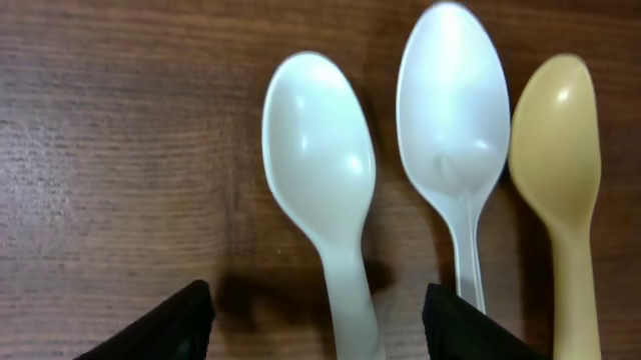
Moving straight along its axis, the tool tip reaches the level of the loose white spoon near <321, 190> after 12 mm.
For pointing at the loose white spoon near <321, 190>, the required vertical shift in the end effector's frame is up.
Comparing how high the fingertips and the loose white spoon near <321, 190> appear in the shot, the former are lower.
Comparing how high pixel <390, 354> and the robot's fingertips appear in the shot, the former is lower.
